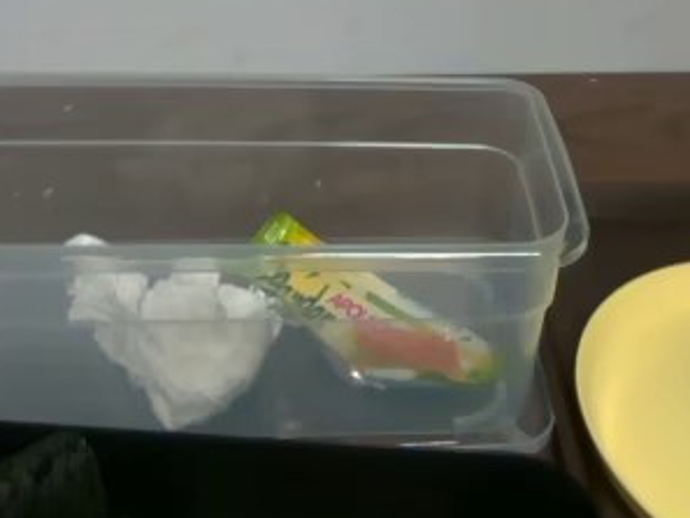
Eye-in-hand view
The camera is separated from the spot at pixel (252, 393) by 28.6 cm.
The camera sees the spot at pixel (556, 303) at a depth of 36.6 cm.
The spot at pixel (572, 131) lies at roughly 51.3 cm from the camera.
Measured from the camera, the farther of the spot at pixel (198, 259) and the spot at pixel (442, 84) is the spot at pixel (442, 84).
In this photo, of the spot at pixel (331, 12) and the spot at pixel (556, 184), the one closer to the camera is the spot at pixel (556, 184).
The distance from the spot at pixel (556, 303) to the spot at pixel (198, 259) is 19.3 cm.
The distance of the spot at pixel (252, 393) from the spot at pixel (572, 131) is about 32.8 cm.
